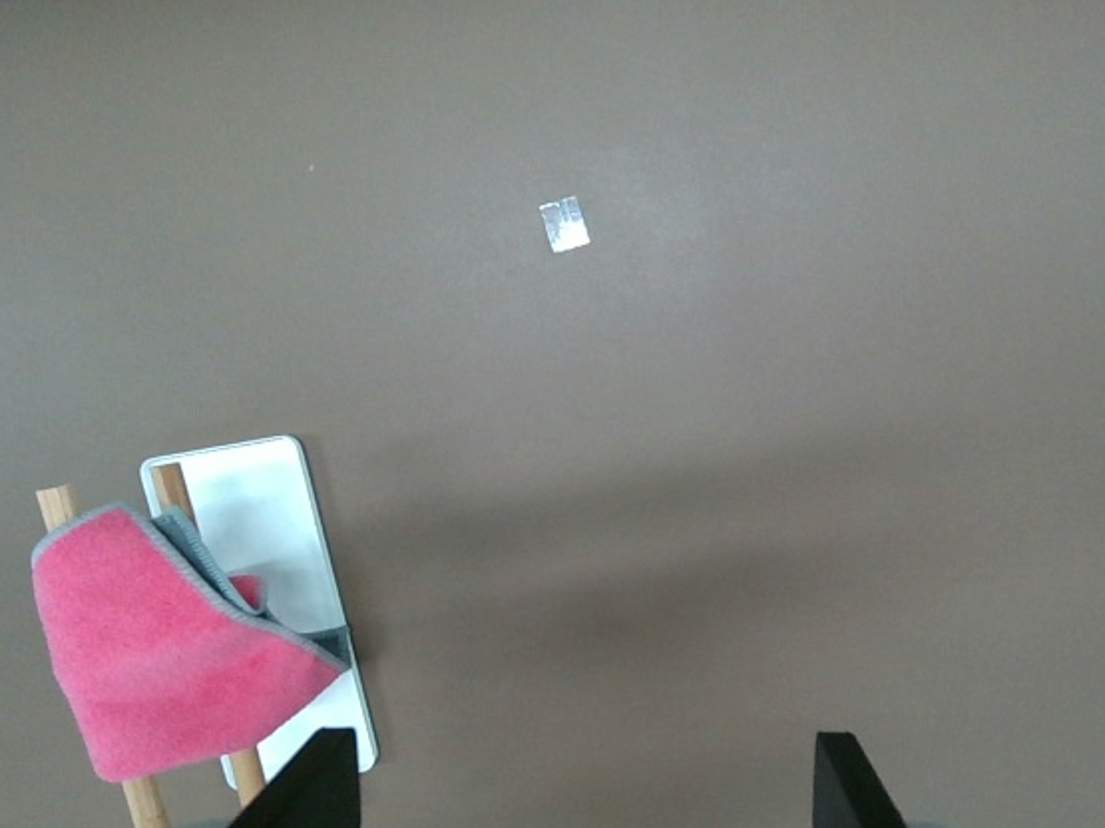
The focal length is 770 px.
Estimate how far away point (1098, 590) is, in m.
0.523
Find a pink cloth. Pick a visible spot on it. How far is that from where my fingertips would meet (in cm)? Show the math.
Where the fingertips would meet: pixel (590, 746), depth ≈ 16.4 cm
Pink cloth: pixel (176, 679), depth ≈ 40.0 cm
Forward = object depth - fingertip depth = 40.0 - 16.4 = 23.6 cm
Right of the fingertips ≈ -23.2 cm
Down from the fingertips ≈ 5.6 cm
Distance = √(forward² + right² + down²) = √(23.6² + (-23.2)² + 5.6²) = 33.6 cm
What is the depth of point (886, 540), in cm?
51.7
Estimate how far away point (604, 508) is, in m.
0.513
